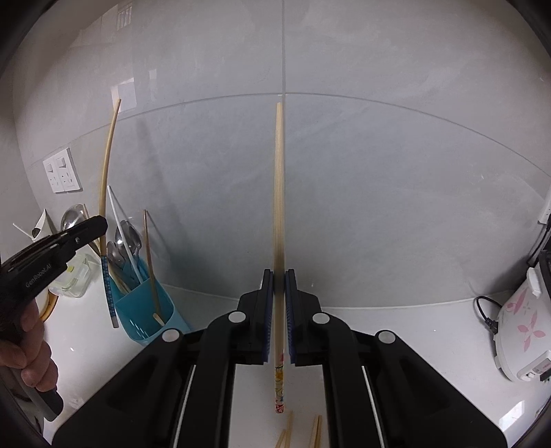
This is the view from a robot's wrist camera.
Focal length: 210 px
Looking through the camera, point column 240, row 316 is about 7.9 cm away.
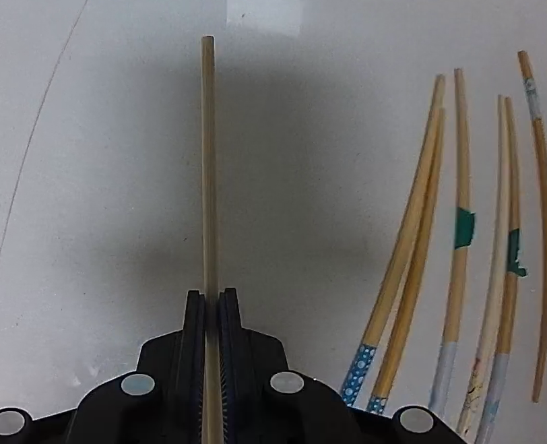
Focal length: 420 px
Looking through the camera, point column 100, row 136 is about 18.7 cm away.
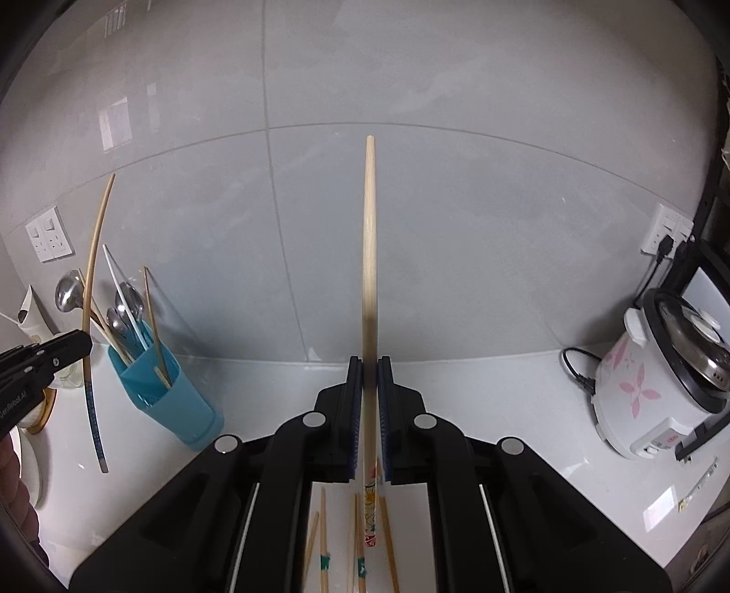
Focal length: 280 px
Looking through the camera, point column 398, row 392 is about 9.7 cm away.
